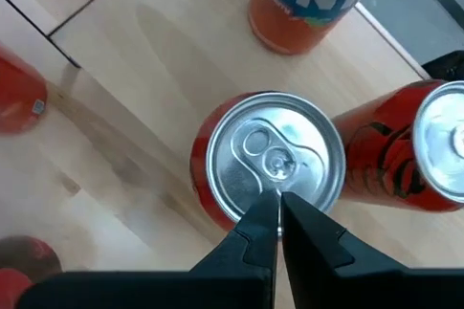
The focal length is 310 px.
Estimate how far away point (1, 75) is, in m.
0.190
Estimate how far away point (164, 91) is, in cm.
23.2
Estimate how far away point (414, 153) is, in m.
0.131
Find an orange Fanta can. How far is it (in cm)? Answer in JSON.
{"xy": [297, 11], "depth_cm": 18.4}
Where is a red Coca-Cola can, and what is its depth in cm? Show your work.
Location: (430, 137)
Edges: (421, 82), (434, 210)
Apparent span = √((434 − 421)² + (210 − 82)²) = 129 px
Physical span ≈ 5.9 cm
Depth = focal length × physical span / apparent span = 310 × 5.9 / 129 = 14.2 cm
